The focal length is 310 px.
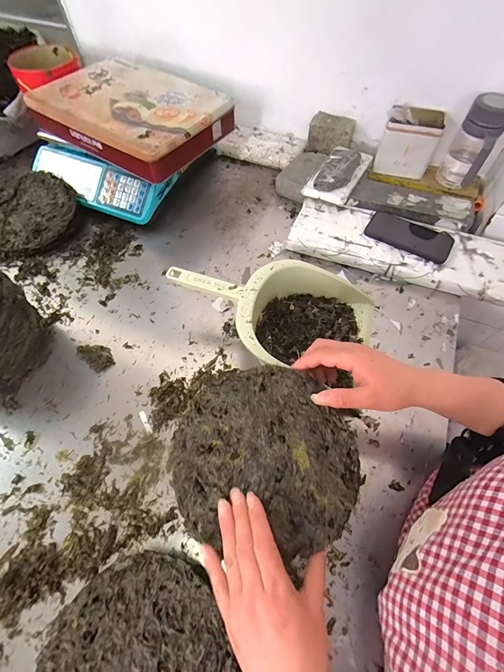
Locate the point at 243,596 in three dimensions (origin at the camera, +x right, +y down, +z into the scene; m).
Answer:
(-0.007, 0.219, 0.257)

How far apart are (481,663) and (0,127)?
1.295 m

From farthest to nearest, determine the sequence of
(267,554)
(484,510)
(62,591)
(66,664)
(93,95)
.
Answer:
1. (93,95)
2. (62,591)
3. (66,664)
4. (267,554)
5. (484,510)

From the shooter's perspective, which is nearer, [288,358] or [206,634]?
[206,634]

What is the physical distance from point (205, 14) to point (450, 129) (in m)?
0.666

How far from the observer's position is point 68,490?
423mm

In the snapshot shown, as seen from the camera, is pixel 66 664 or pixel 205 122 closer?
pixel 66 664

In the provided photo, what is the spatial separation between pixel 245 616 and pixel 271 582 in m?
0.034

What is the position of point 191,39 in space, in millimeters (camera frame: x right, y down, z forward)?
(-167, -813, 840)

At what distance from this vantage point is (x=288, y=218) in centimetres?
74.0

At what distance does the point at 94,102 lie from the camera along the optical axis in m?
0.675

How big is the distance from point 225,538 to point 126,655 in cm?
17.9

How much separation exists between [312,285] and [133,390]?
14.31 inches

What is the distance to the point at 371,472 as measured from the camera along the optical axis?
431mm

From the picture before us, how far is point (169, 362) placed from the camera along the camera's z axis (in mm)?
526

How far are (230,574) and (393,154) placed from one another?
2.862 ft

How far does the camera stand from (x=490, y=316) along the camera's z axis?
84.7 cm

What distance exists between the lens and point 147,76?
2.428 feet

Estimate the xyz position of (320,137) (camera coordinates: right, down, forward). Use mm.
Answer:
(179, -517, 796)

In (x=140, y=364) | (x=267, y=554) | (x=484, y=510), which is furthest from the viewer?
(x=140, y=364)

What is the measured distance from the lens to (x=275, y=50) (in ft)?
2.378

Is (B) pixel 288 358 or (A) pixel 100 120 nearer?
(B) pixel 288 358

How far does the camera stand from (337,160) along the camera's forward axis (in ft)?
2.405
